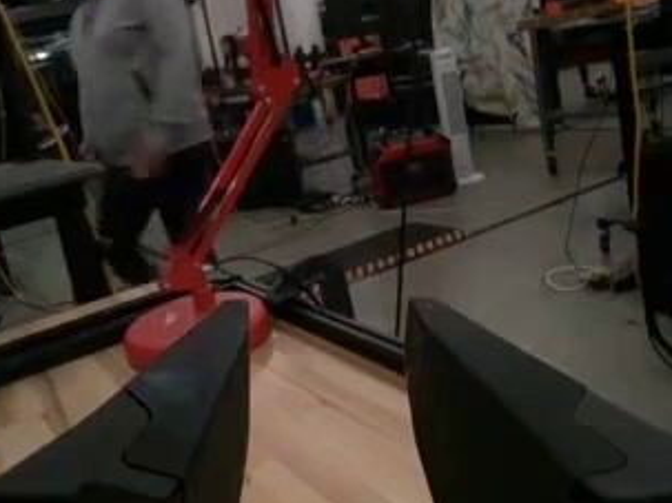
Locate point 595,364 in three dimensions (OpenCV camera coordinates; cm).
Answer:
(74.1, 32.3, 219.3)

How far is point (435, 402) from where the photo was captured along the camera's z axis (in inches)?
3.69

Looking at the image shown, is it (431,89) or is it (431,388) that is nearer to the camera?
(431,388)

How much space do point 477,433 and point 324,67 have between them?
4.850 m

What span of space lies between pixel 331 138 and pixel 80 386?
15.261ft

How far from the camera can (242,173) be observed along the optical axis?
2.397 ft

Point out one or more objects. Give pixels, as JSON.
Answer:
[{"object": "person", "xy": [131, 63]}]

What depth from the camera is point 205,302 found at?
73.0 centimetres

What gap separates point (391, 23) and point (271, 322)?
4.328 m

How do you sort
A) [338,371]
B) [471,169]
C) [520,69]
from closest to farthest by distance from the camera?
[338,371], [471,169], [520,69]

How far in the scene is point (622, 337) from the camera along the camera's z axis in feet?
7.602

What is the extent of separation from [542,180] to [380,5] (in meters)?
1.581

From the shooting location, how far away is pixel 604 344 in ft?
7.562

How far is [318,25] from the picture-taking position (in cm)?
499.0

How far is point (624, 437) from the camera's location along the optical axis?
0.223 feet

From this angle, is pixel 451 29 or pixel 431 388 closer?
pixel 431 388

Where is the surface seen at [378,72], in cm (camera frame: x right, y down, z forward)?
(26.8, -118.4, 474.1)

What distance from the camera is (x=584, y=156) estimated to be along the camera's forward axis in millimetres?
4492
